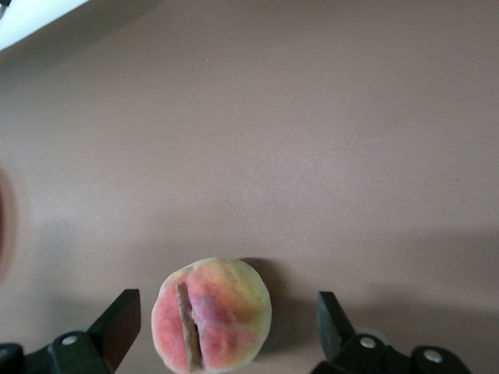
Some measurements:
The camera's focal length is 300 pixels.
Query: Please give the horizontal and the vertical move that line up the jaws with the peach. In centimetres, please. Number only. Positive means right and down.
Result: -1.2, 1.3
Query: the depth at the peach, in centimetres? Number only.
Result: 17.5
